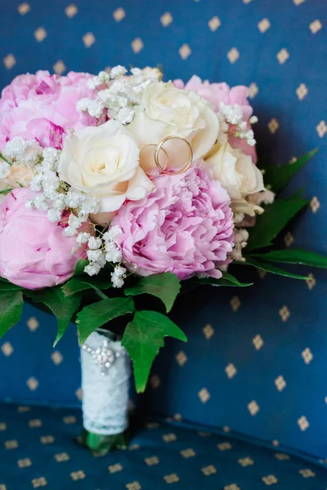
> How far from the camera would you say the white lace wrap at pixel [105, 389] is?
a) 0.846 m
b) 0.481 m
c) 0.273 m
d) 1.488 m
a
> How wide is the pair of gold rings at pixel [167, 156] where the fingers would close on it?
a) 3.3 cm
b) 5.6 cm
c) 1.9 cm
a
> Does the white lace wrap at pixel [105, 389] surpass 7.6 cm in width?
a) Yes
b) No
b
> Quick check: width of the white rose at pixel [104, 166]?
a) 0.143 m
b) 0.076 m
b
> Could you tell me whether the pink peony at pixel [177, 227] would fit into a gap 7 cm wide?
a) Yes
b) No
b
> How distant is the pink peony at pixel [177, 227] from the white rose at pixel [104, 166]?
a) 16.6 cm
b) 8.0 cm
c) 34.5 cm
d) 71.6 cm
b
